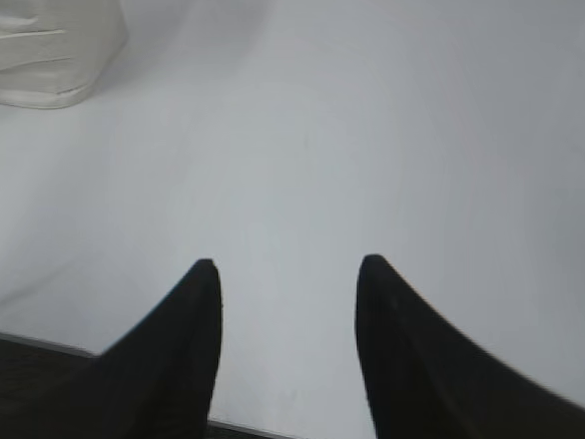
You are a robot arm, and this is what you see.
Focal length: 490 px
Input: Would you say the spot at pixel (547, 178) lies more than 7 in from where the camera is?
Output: yes
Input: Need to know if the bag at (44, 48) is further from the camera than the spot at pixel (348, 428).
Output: yes
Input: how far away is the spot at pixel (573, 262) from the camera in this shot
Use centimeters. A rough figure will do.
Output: 36 cm
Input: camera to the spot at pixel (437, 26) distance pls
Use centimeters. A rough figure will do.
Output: 51 cm
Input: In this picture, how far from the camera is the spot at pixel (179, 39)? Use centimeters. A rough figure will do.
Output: 48 cm
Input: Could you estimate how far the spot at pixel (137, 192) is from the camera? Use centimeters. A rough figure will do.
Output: 38 cm
